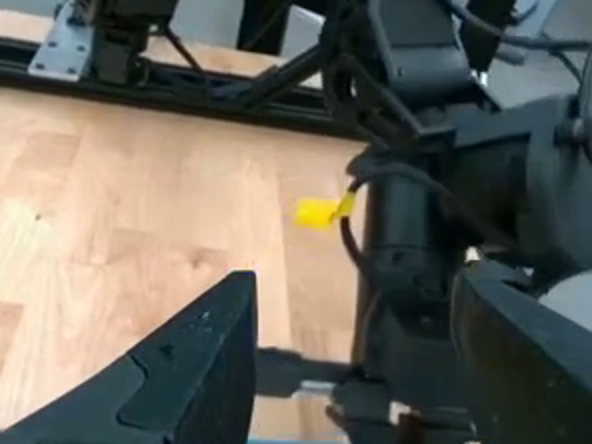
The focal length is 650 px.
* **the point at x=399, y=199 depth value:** 33.0 cm
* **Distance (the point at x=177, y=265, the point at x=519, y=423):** 44.6 cm
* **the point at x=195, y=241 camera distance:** 53.6 cm
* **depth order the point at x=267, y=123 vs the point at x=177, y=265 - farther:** the point at x=267, y=123
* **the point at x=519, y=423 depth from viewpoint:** 8.2 cm
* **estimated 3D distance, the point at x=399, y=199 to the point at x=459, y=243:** 3.7 cm
